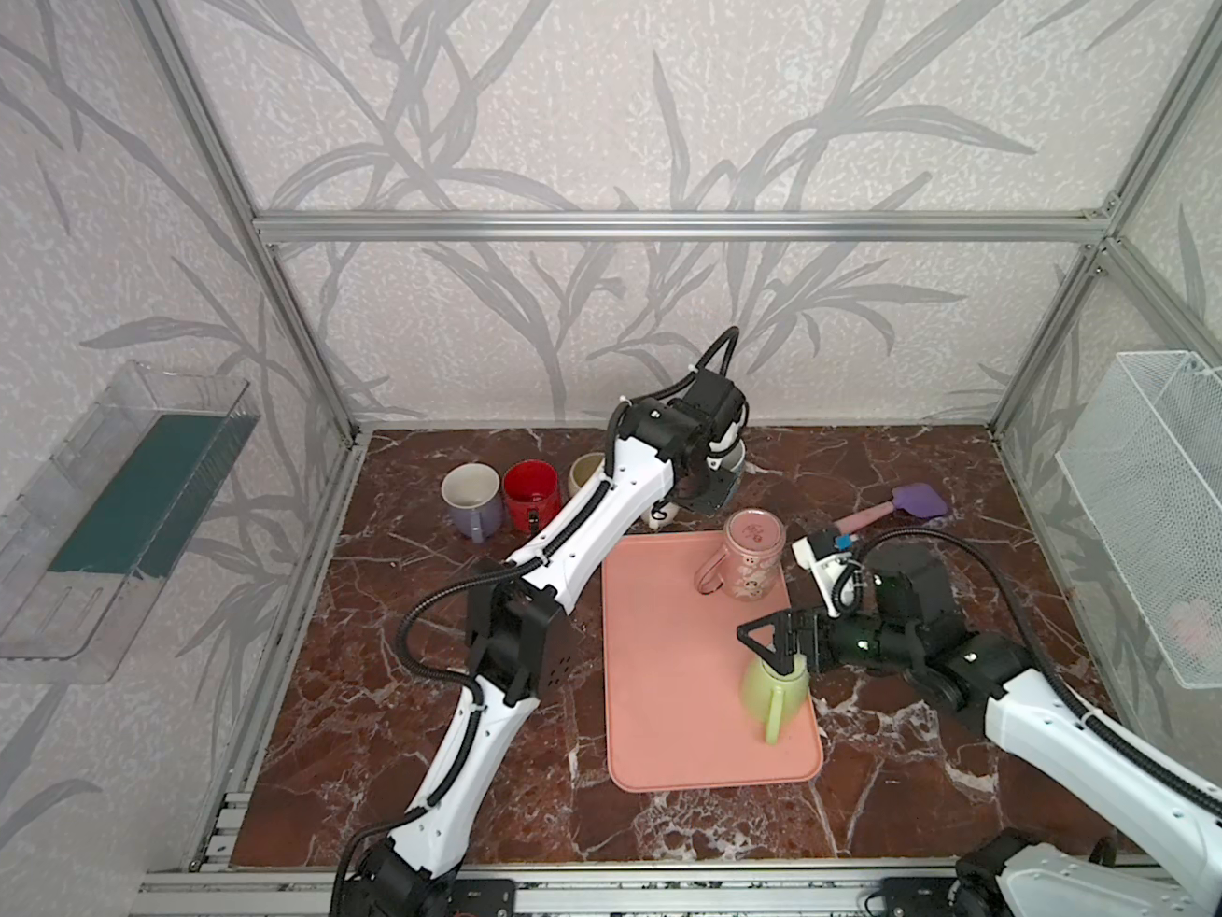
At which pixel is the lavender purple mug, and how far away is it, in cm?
(471, 490), 106.1 cm
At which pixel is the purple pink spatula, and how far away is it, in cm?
(920, 500), 114.0 cm
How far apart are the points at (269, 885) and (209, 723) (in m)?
0.239
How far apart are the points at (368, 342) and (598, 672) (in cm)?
66.6
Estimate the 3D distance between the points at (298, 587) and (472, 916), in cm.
58.1
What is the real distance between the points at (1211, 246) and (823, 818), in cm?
82.8
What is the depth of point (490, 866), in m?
0.795
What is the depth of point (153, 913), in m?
0.755
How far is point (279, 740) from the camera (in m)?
0.881
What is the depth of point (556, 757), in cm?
86.9
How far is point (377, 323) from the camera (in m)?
1.113
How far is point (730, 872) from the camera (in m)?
0.789
